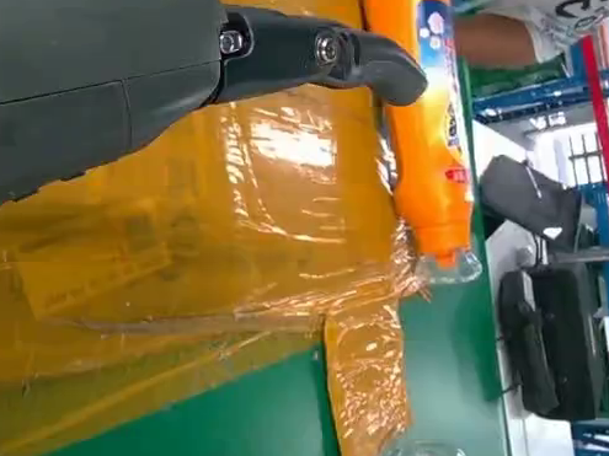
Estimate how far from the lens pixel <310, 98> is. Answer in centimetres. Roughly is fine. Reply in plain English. Looking through the camera, pixel <310, 98> is about 42 centimetres away.
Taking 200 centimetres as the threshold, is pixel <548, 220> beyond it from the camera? No
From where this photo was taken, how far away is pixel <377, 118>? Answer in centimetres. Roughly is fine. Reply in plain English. Pixel <377, 118> has a depth from the camera of 53 centimetres.
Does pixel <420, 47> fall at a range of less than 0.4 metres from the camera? No
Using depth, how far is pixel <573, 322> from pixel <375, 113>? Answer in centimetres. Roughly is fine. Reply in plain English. Pixel <573, 322> and pixel <375, 113> are 58 centimetres apart.
